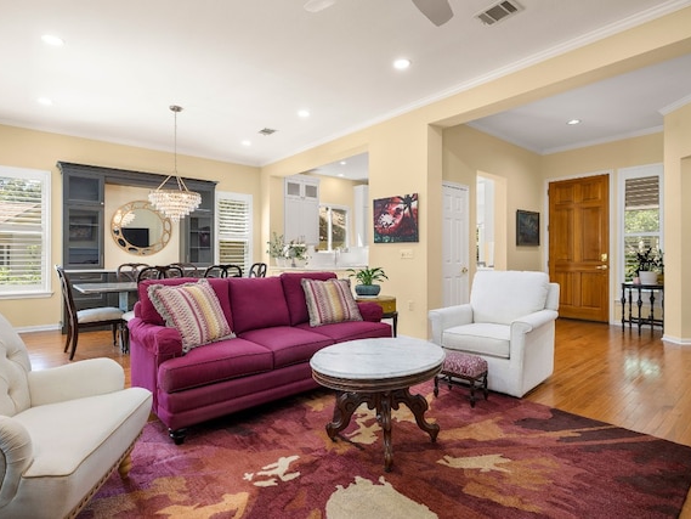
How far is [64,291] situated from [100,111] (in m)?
2.42

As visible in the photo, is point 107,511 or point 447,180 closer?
point 107,511

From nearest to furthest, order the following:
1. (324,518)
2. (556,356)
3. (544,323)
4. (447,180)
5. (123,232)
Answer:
(324,518), (544,323), (556,356), (447,180), (123,232)

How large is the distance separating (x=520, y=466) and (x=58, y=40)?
4723 millimetres

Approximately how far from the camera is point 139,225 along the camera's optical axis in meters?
6.59

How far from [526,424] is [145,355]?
258cm

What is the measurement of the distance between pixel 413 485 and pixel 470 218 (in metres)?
4.50

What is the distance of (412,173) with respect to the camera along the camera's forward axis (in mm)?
4983

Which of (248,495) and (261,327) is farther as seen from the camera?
(261,327)

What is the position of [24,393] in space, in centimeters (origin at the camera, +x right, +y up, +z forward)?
(-149, -62, 179)

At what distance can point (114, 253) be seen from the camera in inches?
250

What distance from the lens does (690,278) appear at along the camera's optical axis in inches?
200

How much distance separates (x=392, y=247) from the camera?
5242mm

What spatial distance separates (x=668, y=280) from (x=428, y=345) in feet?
14.7

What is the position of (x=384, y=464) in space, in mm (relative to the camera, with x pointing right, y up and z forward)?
(203, -1079, 2084)

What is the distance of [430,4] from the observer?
219cm

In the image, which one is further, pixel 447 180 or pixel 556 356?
pixel 447 180

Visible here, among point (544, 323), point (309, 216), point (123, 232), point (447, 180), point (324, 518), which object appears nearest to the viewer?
point (324, 518)

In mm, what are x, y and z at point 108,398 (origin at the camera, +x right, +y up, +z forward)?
(-1130, -660, 1846)

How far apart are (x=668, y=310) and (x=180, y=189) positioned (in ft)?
23.8

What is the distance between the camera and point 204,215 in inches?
279

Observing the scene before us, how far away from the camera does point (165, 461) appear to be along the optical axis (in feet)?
6.96

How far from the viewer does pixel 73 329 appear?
4.18 m
